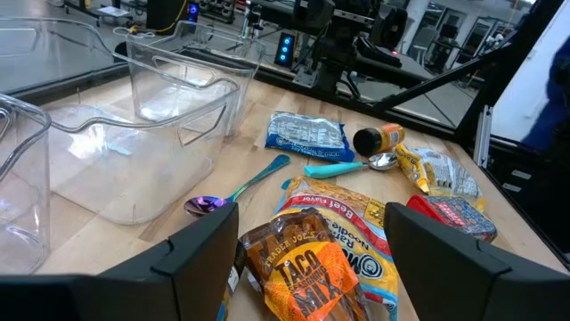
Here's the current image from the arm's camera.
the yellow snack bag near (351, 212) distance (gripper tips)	18.0 centimeters
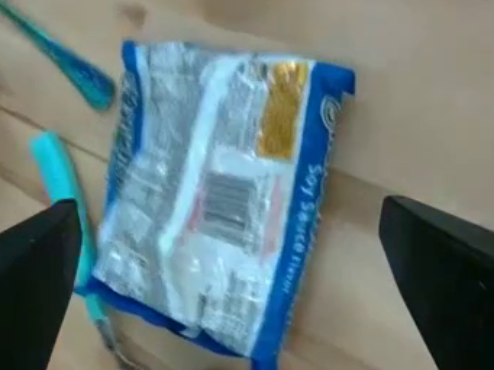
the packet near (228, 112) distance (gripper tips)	8.6 centimeters
